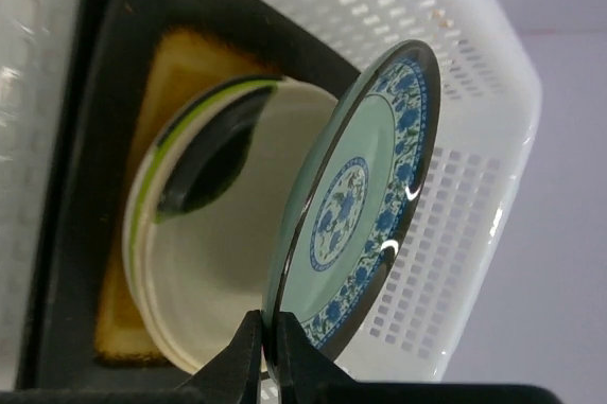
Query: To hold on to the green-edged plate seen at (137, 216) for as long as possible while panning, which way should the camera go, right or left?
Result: left
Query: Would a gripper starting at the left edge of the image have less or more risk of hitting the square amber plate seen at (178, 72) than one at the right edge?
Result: more
